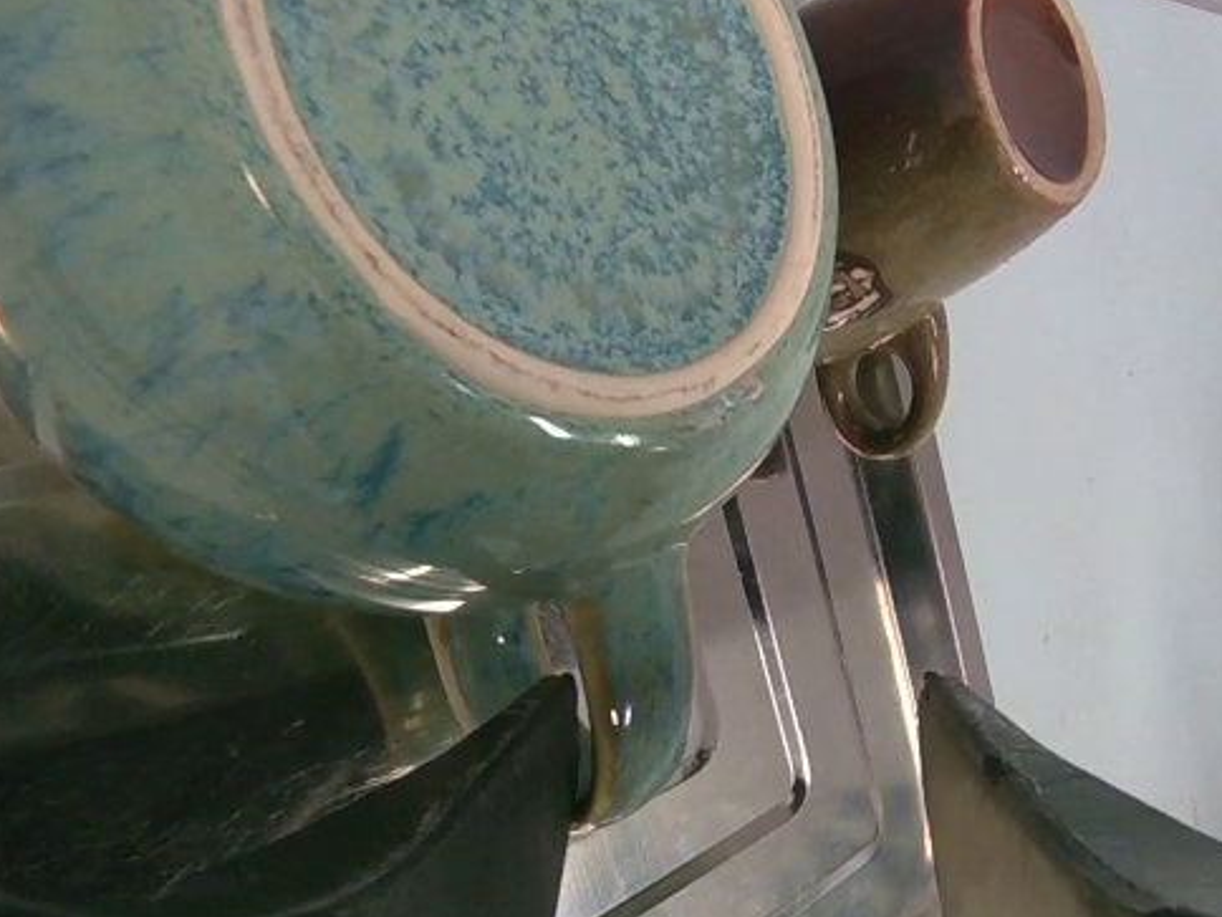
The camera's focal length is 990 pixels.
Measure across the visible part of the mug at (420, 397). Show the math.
Physical span ≈ 7.3 cm
Endpoints: (1, 397), (796, 397)
Apparent span = 796 − 1 = 795 px
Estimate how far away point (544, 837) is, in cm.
12.5
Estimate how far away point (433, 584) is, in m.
0.100
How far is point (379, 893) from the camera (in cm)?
7.4
